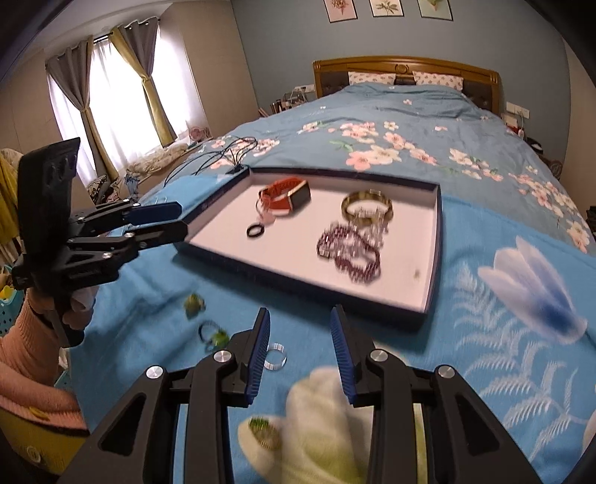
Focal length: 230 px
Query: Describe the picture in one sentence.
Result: Black gripper jaws reach toward a dark-rimmed white tray of jewelry on a blue floral cloth, with a bed behind it and another hand-held gripper at the left.
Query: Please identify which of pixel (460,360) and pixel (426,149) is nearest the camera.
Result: It looks like pixel (460,360) is nearer.
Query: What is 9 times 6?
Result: It's 54.
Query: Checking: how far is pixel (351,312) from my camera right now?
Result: 0.166 m from the camera.
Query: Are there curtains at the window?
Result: Yes, there are.
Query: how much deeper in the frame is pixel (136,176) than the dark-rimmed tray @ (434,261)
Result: Depth difference is 1.507 m.
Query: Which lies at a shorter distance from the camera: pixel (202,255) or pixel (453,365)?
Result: Pixel (453,365).
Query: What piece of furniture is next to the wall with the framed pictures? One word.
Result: Bed
